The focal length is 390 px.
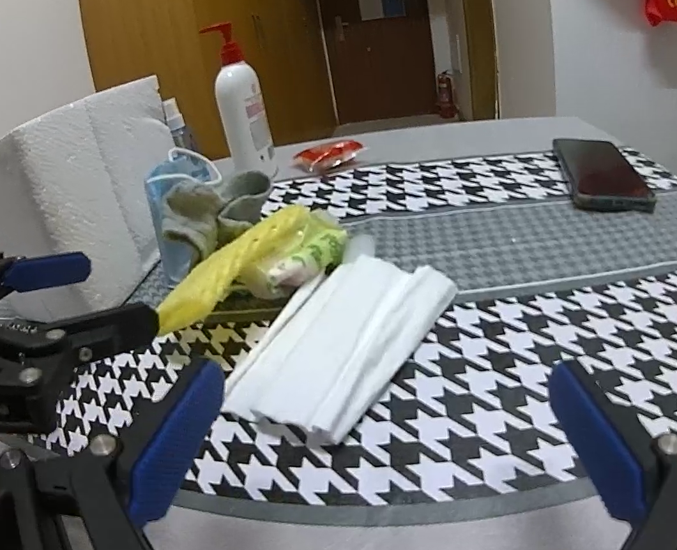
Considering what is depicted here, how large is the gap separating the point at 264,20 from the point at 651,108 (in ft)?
6.655

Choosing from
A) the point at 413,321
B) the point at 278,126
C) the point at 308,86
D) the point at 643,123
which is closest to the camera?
the point at 413,321

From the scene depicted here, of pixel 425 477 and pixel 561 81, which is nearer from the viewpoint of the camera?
pixel 425 477

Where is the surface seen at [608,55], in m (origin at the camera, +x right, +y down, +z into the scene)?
(0.916, -0.758, 0.952)

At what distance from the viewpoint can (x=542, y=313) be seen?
194 mm

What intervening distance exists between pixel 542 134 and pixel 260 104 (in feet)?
1.186

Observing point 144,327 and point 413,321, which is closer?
point 144,327

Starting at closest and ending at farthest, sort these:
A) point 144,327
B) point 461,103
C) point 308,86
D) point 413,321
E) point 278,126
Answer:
point 144,327 → point 413,321 → point 278,126 → point 308,86 → point 461,103

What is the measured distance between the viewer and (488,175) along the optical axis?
35.6 cm

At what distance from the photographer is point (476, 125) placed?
0.503m

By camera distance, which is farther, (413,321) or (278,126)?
(278,126)

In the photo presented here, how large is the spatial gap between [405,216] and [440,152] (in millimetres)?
164

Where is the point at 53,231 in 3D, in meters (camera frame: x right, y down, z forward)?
(-0.203, -0.025, 0.220)

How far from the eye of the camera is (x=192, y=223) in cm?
26.4

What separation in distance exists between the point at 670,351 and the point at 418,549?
15.5cm

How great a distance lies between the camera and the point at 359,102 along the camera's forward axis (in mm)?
3698

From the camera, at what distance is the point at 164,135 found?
1.104 feet

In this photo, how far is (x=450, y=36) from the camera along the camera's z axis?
3.082m

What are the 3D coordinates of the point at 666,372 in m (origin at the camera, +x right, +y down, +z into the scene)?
(0.156, 0.051, 0.135)

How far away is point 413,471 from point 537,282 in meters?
0.140

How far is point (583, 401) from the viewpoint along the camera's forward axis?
81mm

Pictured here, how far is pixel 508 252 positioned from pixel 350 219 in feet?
0.455

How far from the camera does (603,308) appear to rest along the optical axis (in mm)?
183
